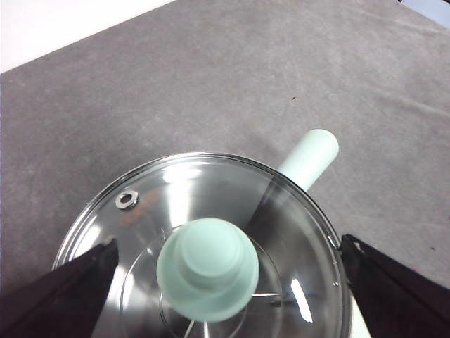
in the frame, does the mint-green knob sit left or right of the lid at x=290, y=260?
left

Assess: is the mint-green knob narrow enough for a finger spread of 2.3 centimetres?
no

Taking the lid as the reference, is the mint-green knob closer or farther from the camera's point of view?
closer

